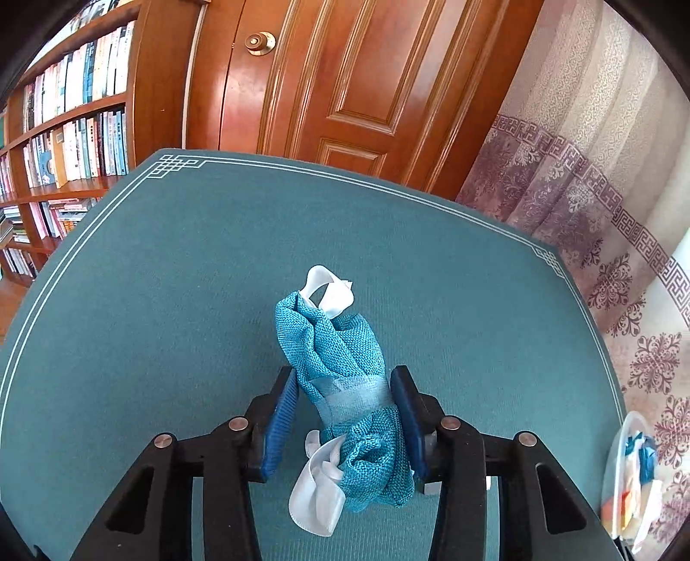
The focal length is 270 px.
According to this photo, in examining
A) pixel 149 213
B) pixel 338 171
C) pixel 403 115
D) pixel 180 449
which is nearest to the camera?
pixel 180 449

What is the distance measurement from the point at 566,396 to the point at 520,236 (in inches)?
12.27

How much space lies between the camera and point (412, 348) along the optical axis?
19.5 cm

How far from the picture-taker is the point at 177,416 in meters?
0.121

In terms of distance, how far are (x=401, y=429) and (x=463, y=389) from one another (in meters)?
0.117

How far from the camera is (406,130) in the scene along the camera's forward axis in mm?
598

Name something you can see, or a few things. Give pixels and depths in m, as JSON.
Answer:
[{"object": "green table mat", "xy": [172, 302], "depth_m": 0.163}]

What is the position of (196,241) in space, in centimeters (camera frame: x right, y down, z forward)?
(-13.3, -5.4, 20.3)

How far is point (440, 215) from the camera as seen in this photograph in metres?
0.344

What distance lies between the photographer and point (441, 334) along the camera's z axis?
0.690 feet

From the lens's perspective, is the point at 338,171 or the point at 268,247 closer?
the point at 268,247

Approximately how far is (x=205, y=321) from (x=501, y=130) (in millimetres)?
721

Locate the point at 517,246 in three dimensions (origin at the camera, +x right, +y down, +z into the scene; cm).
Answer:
(28.6, -9.6, 37.2)

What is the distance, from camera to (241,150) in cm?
61.4

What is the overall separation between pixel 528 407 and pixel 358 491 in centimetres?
19.7

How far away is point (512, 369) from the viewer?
8.18 inches

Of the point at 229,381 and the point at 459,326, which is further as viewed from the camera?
the point at 459,326

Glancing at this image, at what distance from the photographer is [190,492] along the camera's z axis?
5.5cm
